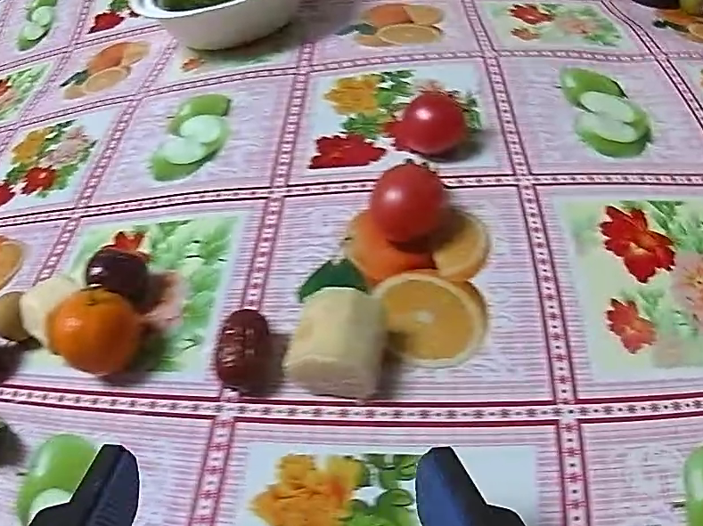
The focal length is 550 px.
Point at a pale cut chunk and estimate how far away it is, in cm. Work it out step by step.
Location: (339, 343)
Edges: (327, 395), (345, 288)
Apparent size = √((345 - 327)² + (395 - 288)²) = 109 px
Actual size ≈ 3.7 cm
Distance from the camera = focal length × actual size / apparent size = 550 × 3.7 / 109 = 18.7 cm
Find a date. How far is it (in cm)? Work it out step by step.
Location: (244, 348)
Edges: (240, 392), (248, 309)
Apparent size = √((248 - 240)² + (392 - 309)²) = 83 px
Actual size ≈ 3.1 cm
Distance from the camera = focal length × actual size / apparent size = 550 × 3.1 / 83 = 20.5 cm
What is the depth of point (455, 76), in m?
0.299
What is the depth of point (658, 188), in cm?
21.2
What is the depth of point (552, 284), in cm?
20.0
